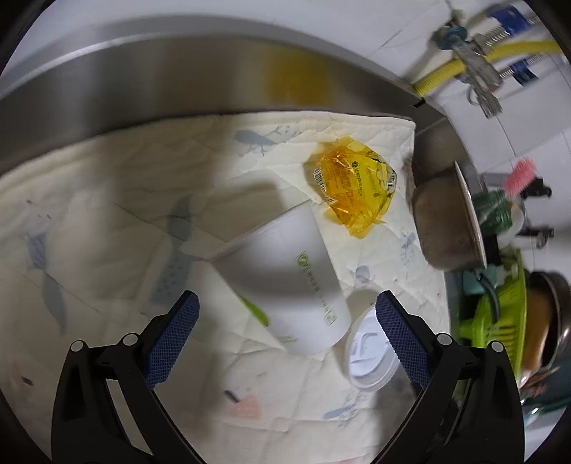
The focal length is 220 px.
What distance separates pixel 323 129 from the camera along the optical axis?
0.603 feet

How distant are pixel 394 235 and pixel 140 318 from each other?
286 millimetres

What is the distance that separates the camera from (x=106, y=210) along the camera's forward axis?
4.23 inches

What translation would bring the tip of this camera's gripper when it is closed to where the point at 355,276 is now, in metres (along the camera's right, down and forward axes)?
(0.069, 0.011, 0.080)

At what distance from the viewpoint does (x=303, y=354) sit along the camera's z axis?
0.121 m

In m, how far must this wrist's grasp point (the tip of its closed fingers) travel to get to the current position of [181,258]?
0.073

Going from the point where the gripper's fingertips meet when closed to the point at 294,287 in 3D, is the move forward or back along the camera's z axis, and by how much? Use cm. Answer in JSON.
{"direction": "back", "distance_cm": 2.1}

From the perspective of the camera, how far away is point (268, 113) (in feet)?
0.450

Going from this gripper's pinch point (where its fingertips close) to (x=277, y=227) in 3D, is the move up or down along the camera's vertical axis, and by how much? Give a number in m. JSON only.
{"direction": "up", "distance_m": 0.036}

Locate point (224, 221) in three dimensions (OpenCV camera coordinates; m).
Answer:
(-0.047, -0.007, 0.158)

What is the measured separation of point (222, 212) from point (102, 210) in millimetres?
90

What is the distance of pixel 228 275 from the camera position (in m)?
0.110

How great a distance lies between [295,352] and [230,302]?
0.184ft

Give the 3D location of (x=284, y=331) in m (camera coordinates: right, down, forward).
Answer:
(-0.001, 0.057, 0.116)

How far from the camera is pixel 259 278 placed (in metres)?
0.106

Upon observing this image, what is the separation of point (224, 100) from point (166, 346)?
0.422ft

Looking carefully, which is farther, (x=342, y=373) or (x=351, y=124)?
(x=351, y=124)

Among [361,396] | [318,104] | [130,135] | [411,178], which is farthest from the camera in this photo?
[411,178]

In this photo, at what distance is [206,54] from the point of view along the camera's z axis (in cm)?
7.1

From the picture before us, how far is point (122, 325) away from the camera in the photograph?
0.335 feet

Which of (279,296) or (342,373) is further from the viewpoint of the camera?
(342,373)

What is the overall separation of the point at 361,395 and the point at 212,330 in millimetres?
173

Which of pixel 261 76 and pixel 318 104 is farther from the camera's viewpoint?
pixel 318 104

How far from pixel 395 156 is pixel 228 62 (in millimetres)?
306

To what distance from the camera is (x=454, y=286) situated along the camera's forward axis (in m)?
0.368

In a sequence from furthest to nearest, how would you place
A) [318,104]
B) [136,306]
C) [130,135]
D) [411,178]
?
[411,178] > [318,104] > [136,306] > [130,135]

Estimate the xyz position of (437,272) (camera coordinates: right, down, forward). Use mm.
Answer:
(260, 72, 314)
